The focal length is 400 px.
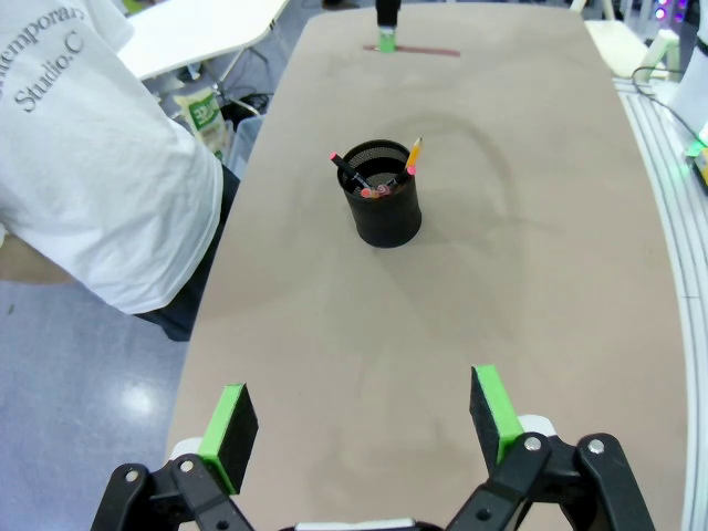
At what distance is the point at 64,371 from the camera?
168.9 cm

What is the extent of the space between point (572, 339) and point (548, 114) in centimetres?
34.2

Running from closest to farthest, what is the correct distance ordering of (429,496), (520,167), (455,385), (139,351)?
(429,496)
(455,385)
(520,167)
(139,351)

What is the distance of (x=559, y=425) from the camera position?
35.0 cm

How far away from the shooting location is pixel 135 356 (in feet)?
5.334

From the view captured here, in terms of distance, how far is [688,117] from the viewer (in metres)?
0.568

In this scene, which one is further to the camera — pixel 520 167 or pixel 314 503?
pixel 520 167

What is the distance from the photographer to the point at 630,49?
0.840 metres

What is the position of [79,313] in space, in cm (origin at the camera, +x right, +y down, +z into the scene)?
(-151.7, 21.6, 182.2)

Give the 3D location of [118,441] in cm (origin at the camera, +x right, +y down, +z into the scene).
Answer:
(-105.7, 74.6, 145.8)

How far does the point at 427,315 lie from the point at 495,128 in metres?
0.297

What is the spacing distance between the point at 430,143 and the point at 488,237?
0.170 m

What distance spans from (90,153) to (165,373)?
133.7 centimetres

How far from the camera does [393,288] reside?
0.457 meters

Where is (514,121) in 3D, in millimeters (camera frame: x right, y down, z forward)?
(231, -224, 527)

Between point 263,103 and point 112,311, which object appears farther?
point 263,103

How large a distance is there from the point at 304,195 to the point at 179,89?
2.673 m

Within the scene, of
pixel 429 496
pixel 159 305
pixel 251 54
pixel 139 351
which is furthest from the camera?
pixel 251 54

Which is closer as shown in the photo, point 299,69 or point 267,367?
point 267,367

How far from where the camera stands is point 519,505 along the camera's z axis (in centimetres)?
7.5

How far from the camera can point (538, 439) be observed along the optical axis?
0.094 meters

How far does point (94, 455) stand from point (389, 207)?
186.2 centimetres

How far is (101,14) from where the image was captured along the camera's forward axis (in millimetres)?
463
